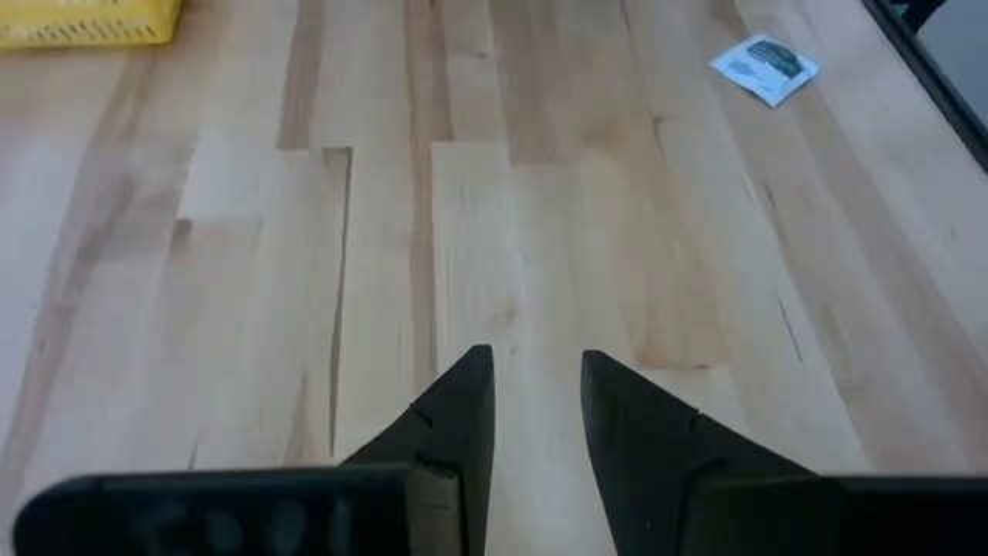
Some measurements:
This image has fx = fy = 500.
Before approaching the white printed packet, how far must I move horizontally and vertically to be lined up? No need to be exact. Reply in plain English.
I'd say 16cm right and 8cm up.
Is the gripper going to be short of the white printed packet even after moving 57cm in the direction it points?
no
